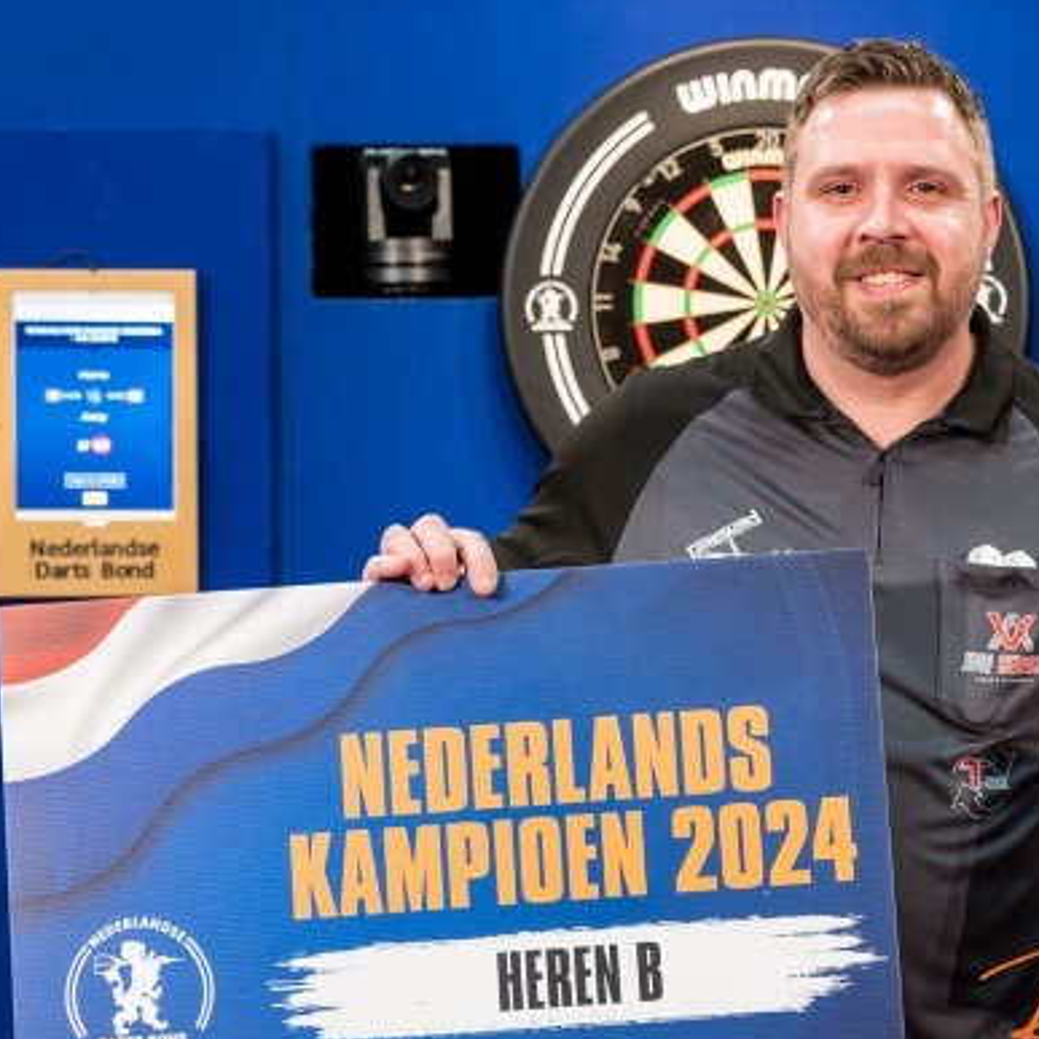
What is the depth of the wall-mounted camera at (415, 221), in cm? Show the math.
Opposite edges: (311, 214), (516, 214)
Physical size ≈ 30.2 cm
Apparent size = 516 − 311 = 205 px
Focal length ≈ 2320 px
Distance from the camera = focal length × physical size / apparent size = 2320 × 30.2 / 205 = 341.8 cm
